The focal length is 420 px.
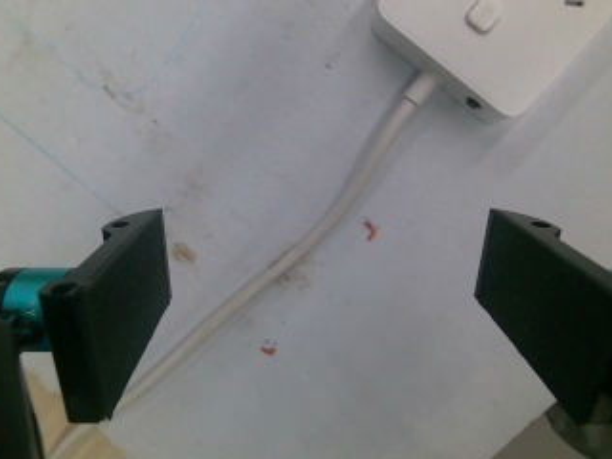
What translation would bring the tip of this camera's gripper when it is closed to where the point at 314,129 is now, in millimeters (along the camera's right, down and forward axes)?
(0, -63, 117)

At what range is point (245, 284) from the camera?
248 mm

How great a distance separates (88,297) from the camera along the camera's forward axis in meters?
0.070

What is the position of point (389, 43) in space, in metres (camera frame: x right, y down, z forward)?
(0.042, -0.096, 0.215)

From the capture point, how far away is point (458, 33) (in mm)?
189

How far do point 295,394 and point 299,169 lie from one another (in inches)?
5.43

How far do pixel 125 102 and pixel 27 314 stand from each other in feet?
0.640

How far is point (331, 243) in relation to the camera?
0.785ft

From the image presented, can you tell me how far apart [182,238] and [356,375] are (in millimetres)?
134

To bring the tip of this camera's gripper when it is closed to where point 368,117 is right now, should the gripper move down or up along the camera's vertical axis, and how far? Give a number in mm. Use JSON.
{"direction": "up", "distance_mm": 68}

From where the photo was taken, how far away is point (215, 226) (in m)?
0.245

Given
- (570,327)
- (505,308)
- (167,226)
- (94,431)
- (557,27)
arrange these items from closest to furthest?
(570,327) → (505,308) → (557,27) → (167,226) → (94,431)

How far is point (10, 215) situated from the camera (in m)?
0.257

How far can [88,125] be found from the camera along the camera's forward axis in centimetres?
24.3

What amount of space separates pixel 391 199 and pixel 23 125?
227 millimetres

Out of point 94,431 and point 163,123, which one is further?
point 94,431

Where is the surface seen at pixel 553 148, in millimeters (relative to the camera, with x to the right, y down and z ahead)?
(128, -42, 221)

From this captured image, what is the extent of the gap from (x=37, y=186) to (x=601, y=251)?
0.329 m

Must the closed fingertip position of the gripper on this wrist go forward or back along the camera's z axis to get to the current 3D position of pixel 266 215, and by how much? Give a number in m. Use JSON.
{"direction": "forward", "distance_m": 0.127}

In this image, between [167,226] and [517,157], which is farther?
[167,226]

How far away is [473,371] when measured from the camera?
0.243m

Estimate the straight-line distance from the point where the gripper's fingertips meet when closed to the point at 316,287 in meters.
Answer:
0.133

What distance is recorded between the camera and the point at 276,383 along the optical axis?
0.256 meters

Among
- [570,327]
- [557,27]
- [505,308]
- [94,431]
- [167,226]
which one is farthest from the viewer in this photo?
[94,431]

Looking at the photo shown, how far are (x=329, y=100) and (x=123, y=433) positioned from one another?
25.3cm

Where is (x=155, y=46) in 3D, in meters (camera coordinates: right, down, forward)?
(-0.086, -0.104, 0.232)

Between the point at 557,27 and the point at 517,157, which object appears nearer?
the point at 557,27
